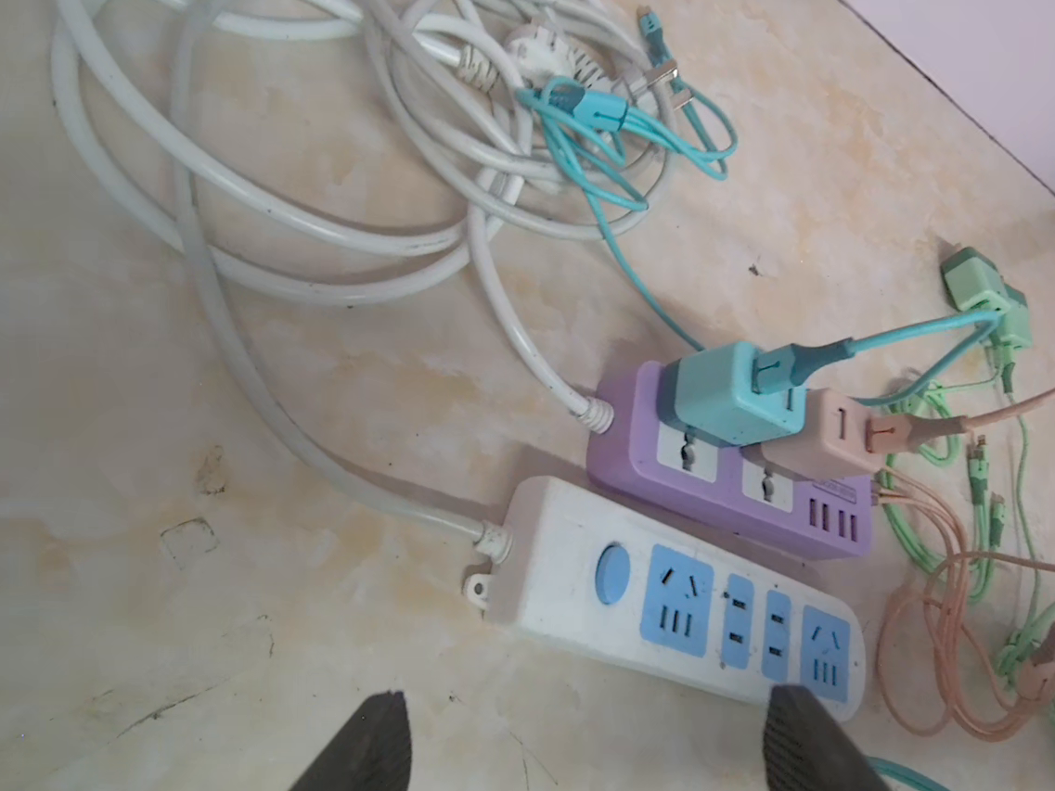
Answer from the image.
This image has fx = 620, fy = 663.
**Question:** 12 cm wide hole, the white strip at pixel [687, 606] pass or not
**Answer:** Yes.

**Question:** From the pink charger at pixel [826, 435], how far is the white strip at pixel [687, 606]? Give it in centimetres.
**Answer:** Approximately 8.5 cm.

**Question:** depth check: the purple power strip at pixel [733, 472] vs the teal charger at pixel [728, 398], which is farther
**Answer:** The purple power strip.

